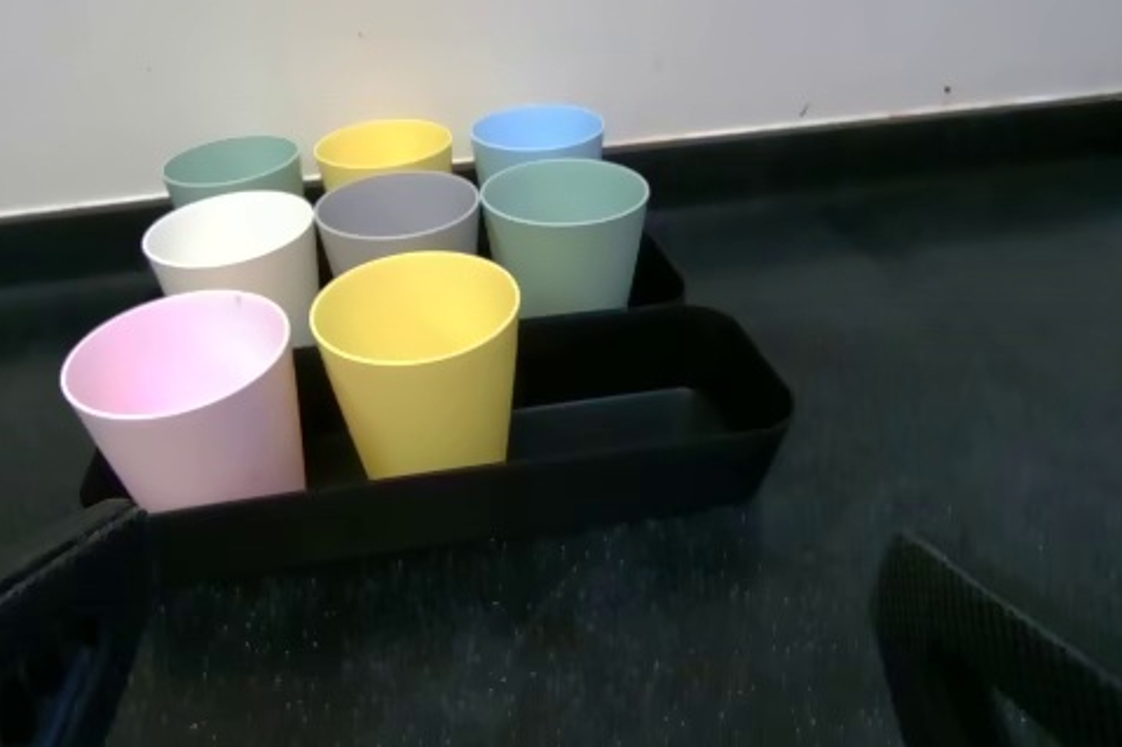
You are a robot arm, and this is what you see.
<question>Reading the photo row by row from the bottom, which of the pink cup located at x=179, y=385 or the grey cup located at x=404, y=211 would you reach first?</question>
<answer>the pink cup</answer>
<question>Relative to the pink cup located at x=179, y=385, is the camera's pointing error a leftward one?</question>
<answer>no</answer>
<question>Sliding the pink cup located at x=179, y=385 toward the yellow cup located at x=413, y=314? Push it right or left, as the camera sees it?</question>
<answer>right</answer>
